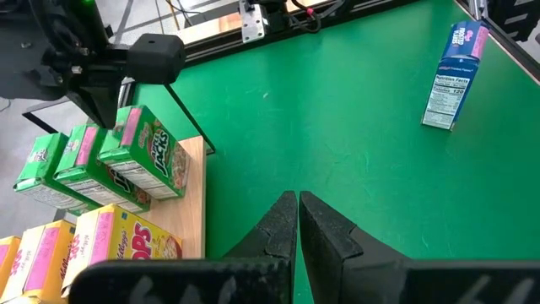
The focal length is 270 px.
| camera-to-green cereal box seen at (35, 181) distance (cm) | 30.1 |
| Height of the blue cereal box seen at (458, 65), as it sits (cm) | 12.7 |
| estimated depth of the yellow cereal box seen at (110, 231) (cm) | 24.4 |
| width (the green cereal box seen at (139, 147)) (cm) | 8.1 |
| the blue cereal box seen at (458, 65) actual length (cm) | 13.7 |
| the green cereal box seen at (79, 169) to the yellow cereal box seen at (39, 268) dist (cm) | 10.3 |
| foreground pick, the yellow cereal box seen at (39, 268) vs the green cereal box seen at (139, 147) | yellow cereal box |
